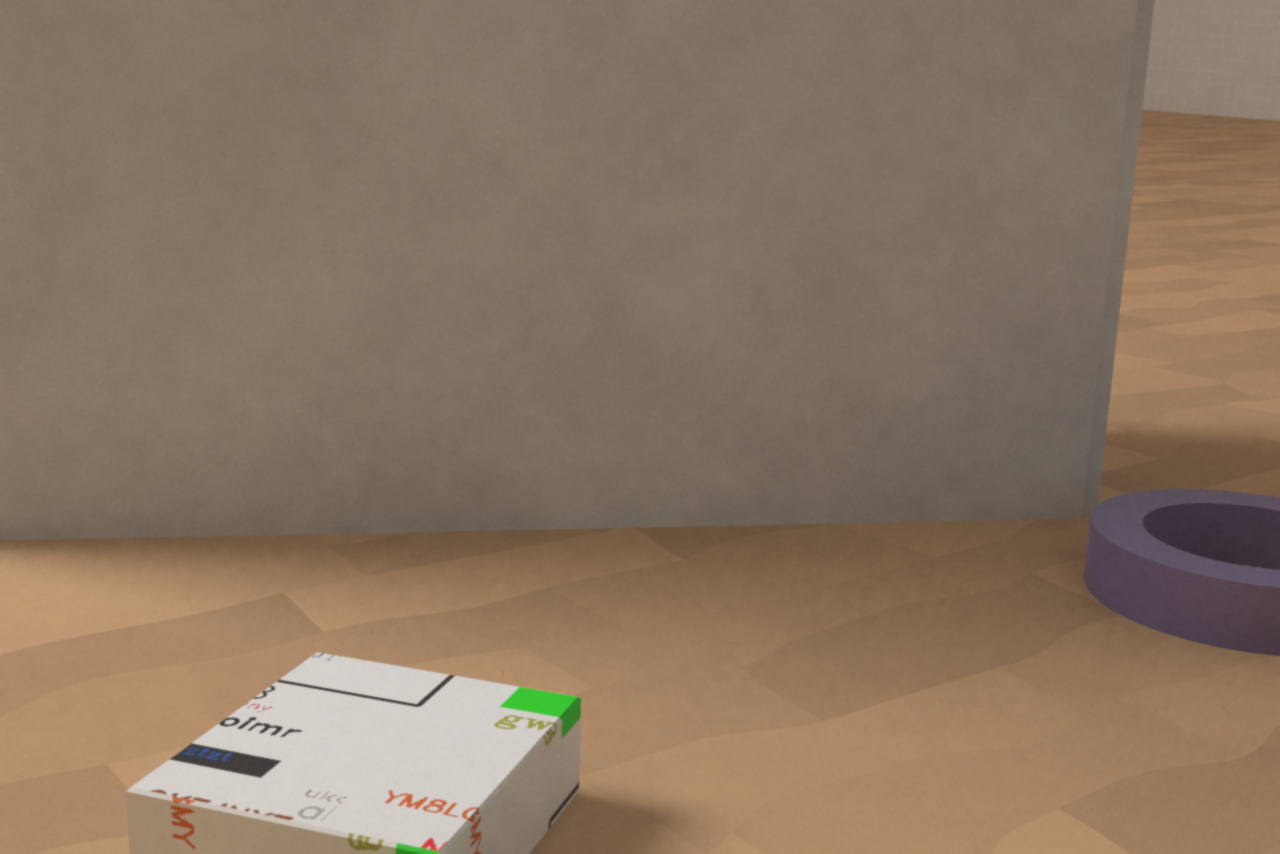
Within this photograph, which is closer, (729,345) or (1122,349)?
(729,345)

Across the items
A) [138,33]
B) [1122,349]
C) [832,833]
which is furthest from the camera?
[1122,349]

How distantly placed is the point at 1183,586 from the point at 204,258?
1.205ft

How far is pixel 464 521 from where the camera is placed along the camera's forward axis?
61.9cm

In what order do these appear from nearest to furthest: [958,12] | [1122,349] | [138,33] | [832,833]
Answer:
1. [832,833]
2. [138,33]
3. [958,12]
4. [1122,349]

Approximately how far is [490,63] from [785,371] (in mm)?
166

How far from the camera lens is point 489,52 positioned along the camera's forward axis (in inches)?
22.59

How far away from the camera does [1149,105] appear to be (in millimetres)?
4101

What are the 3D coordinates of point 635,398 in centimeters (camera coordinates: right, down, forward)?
(-0.2, -1.1, 61.7)

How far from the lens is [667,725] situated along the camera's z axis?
17.94 inches

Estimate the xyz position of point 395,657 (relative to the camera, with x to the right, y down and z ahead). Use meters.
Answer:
(-0.078, 0.073, 0.497)

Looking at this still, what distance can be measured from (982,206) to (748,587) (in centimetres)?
18.2

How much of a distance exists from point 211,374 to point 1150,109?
12.813 feet

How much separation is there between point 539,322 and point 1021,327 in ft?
0.644

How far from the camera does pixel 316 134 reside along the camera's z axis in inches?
22.50

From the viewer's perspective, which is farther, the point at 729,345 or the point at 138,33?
the point at 729,345

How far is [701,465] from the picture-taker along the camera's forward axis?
628 mm

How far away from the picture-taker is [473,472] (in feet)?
2.014

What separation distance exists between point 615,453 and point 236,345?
15.2 cm

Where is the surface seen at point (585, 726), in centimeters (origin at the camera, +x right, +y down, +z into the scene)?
(-1.6, 8.7, 45.3)

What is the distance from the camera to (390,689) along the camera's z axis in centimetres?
40.8

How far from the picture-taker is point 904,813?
40.9 cm

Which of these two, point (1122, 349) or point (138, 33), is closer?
point (138, 33)
